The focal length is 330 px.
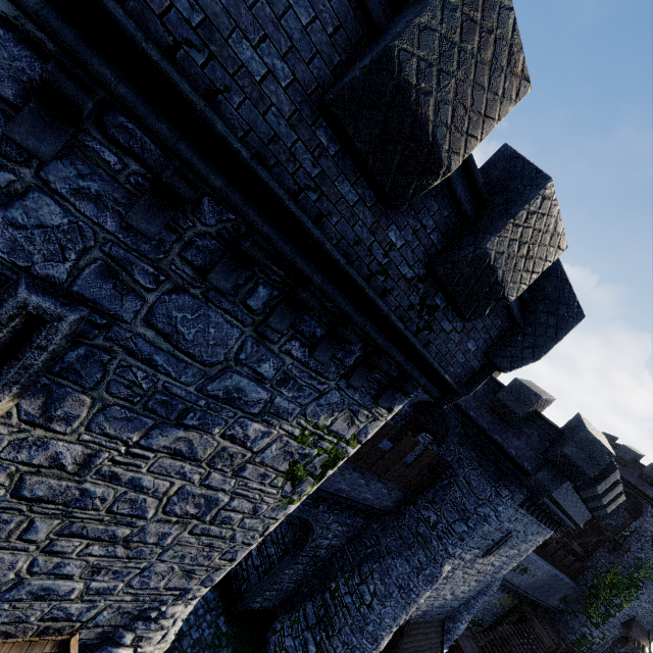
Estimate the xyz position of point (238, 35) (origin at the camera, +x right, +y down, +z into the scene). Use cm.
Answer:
(-73, -240, 269)

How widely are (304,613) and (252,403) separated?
15948mm

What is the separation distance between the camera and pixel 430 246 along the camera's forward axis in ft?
14.9

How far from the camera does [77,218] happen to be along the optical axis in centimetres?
327

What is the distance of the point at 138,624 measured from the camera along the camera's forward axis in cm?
707

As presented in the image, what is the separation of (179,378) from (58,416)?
1.49 metres

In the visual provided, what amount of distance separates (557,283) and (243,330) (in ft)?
19.0

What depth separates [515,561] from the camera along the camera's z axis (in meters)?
19.0

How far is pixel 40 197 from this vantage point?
308 cm

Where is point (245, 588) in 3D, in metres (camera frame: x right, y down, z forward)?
(-3.94, 12.72, 15.87)

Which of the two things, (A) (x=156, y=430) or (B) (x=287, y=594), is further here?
(B) (x=287, y=594)

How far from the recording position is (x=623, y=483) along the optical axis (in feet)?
104

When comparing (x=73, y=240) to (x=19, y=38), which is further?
(x=73, y=240)

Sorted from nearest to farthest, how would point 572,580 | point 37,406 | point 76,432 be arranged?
1. point 37,406
2. point 76,432
3. point 572,580

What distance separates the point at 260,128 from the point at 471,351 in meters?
5.14

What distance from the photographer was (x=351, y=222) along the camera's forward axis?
3912mm

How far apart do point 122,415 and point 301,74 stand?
15.3ft

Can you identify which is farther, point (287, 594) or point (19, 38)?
point (287, 594)

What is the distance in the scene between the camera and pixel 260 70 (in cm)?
286

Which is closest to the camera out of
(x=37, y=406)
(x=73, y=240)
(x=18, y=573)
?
(x=73, y=240)

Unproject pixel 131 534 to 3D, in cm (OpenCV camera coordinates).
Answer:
(-343, 365, 573)

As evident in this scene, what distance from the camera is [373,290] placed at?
179 inches

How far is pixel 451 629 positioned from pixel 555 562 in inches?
563
